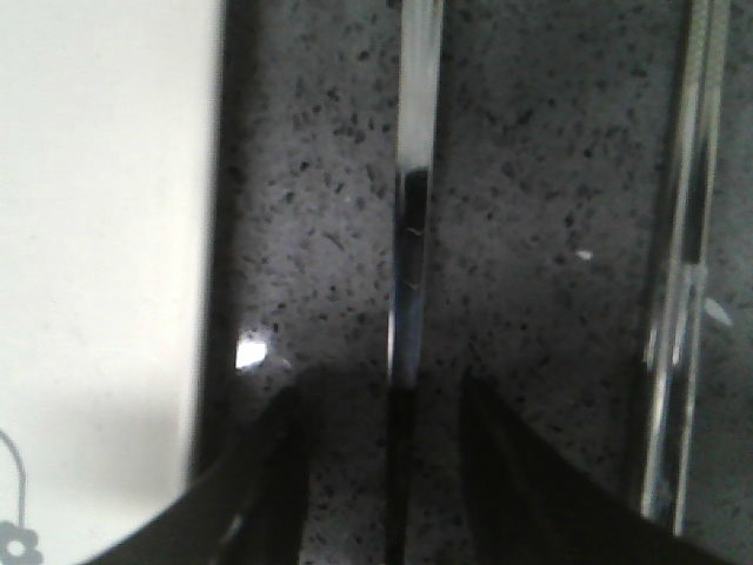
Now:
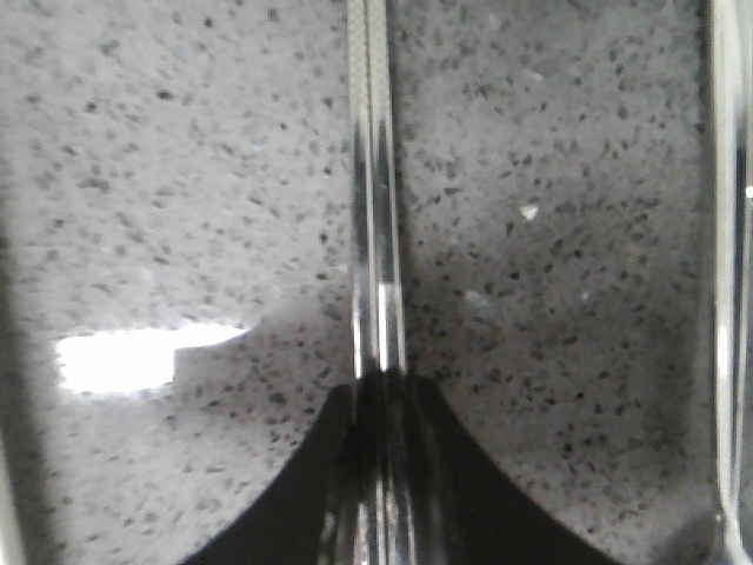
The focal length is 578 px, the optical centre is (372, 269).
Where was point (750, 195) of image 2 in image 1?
out of view
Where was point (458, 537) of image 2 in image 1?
on the gripper
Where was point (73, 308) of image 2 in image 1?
[303, 256]
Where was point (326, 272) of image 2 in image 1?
[568, 257]
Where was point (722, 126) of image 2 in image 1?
out of view
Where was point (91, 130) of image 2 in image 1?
[359, 77]
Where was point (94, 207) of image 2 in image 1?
[346, 156]
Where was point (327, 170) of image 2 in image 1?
[589, 152]
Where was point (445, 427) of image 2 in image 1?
on the gripper
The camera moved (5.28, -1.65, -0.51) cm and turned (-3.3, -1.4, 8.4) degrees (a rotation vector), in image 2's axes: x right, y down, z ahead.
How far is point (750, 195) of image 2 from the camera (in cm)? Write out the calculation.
In image 1: out of view, so can't triangulate
Depth by eye ~ 12.3 cm
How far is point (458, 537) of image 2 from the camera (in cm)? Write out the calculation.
In image 1: it moves with the camera, so can't triangulate
Depth by eye ~ 6.5 cm
